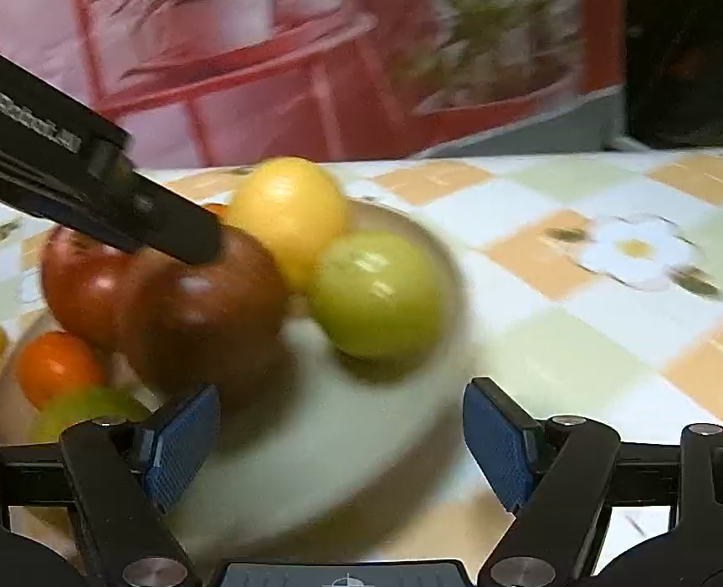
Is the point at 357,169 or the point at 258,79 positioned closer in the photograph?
the point at 357,169

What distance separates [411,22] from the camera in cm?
90.3

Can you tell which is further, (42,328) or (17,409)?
(42,328)

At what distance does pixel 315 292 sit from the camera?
0.748ft

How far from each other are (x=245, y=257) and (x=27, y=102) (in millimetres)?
101

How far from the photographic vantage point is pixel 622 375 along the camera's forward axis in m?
0.203

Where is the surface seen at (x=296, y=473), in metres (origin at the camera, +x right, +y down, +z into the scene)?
(-0.021, 0.059, 0.197)

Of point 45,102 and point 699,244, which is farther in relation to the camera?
point 699,244

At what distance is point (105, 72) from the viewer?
2.522 ft

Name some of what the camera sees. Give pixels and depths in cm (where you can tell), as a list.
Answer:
- green-yellow fruit [85,408]
- plate [335,453]: 20.1 cm

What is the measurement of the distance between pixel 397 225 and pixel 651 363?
0.120 m

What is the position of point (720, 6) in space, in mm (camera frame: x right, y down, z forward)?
(637, -488, 879)

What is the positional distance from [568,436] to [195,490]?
0.470 ft

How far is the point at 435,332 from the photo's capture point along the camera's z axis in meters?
0.221

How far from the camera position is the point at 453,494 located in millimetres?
183

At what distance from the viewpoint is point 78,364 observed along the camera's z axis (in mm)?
223

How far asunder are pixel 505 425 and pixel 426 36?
92.6cm

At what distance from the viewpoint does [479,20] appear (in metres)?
0.941
